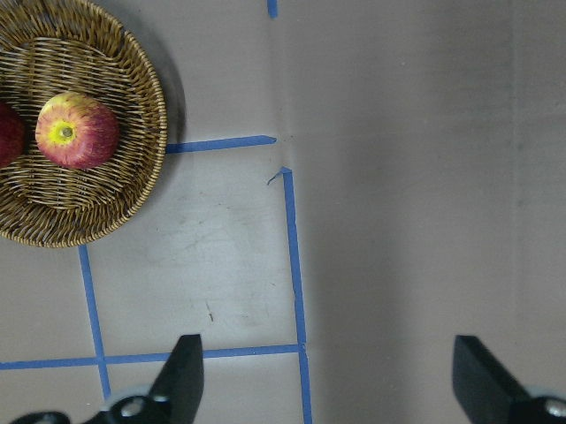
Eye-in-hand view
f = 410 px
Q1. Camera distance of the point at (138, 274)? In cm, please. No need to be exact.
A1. Around 46 cm

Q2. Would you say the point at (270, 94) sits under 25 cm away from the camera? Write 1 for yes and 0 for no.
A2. 0

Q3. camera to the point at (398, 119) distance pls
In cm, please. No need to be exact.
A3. Around 42 cm

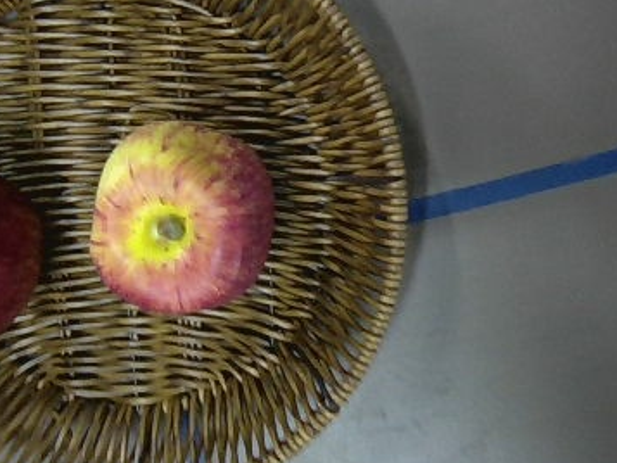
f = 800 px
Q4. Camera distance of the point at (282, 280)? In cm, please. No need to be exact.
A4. Around 35 cm

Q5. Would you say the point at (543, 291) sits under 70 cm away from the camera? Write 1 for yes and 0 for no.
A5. 1

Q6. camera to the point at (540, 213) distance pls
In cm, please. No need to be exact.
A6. Around 33 cm

